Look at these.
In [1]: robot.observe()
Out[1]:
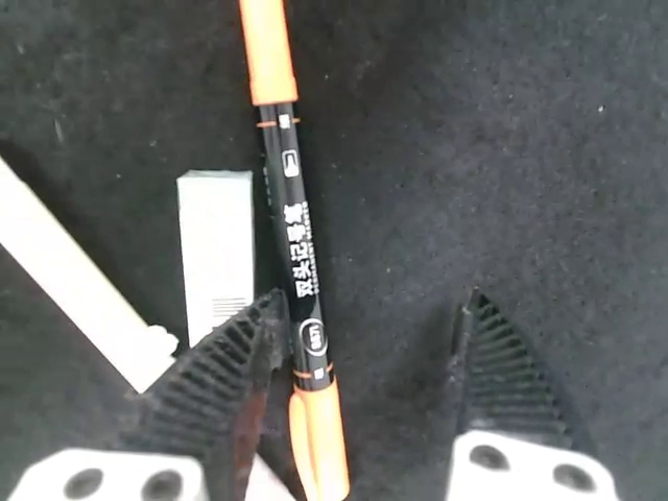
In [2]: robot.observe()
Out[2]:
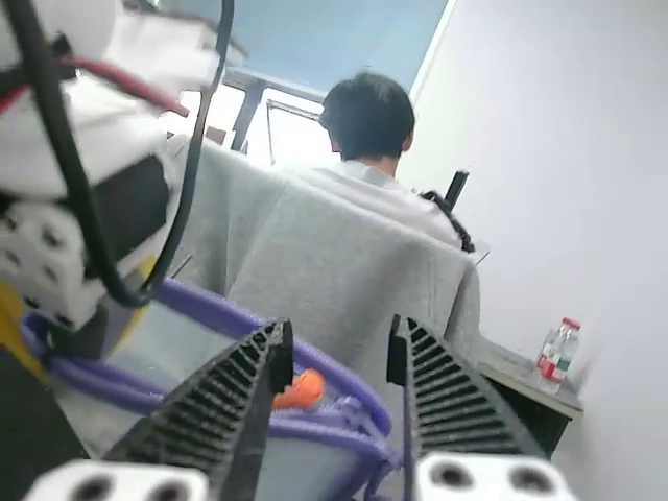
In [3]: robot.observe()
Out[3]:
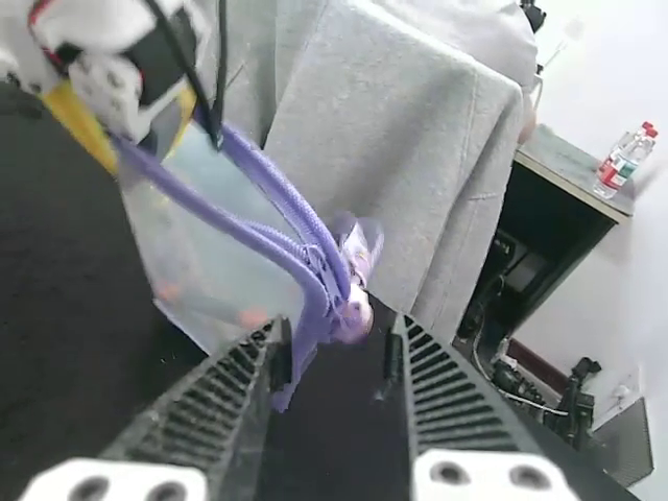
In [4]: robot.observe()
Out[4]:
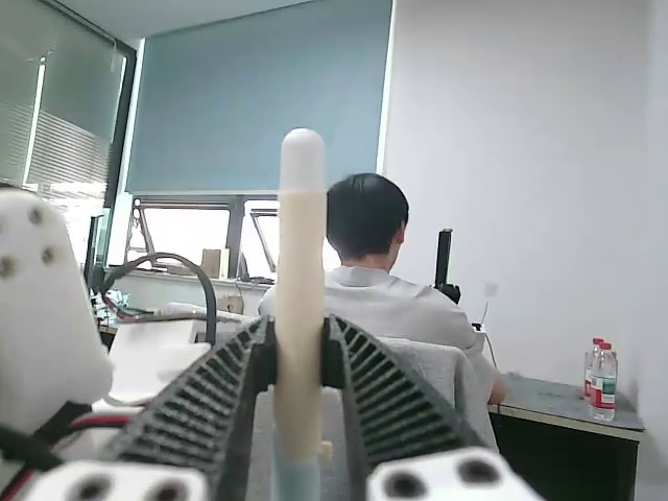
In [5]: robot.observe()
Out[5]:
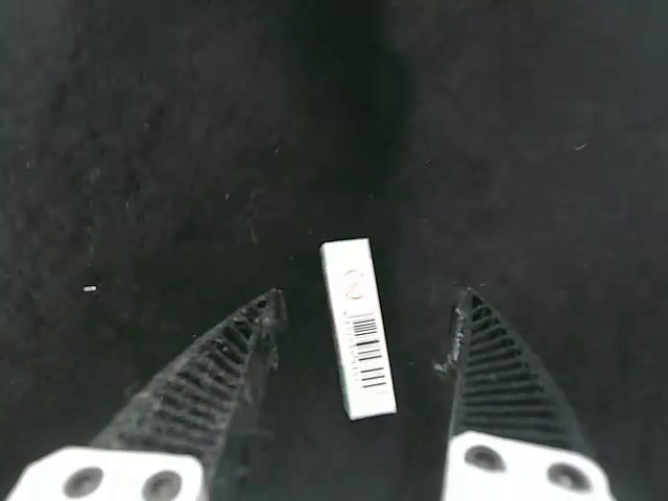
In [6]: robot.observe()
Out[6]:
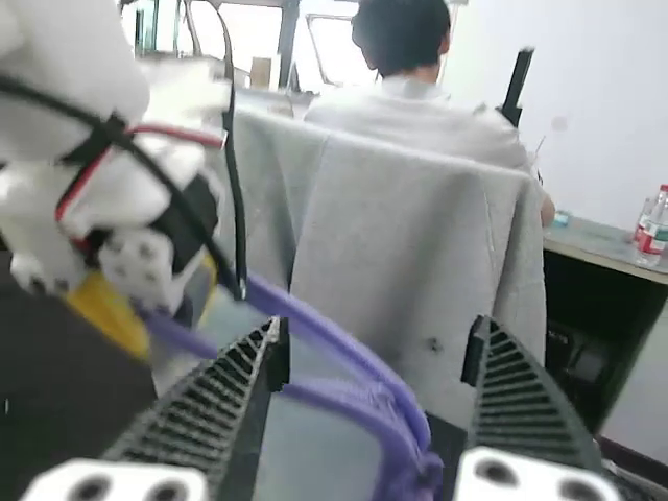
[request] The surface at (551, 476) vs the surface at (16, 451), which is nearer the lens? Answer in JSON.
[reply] {"answer": "surface at (551, 476)"}
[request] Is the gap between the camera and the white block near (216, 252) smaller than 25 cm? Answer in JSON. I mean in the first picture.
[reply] {"answer": true}
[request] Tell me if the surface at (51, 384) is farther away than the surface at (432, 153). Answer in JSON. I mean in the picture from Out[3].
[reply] {"answer": false}
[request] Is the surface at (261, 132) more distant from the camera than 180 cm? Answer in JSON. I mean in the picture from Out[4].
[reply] {"answer": true}
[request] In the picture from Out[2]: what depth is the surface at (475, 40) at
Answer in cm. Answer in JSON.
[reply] {"answer_cm": 185.0}
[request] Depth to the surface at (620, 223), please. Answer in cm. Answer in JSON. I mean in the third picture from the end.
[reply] {"answer_cm": 153.6}
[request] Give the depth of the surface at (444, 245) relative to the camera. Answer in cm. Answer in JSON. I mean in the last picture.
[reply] {"answer_cm": 55.8}
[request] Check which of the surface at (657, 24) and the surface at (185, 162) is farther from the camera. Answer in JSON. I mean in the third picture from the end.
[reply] {"answer": "surface at (185, 162)"}
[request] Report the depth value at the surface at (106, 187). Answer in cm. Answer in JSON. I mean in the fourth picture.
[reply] {"answer_cm": 299.9}
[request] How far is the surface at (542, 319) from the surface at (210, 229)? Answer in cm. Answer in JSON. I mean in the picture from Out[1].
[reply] {"answer_cm": 10.2}
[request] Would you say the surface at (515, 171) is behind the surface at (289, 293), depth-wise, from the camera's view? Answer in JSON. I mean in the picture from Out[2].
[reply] {"answer": true}
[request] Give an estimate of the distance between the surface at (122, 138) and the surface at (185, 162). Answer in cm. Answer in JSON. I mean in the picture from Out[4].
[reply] {"answer_cm": 63.2}
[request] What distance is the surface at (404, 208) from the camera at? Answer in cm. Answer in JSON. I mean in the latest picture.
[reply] {"answer_cm": 56.3}
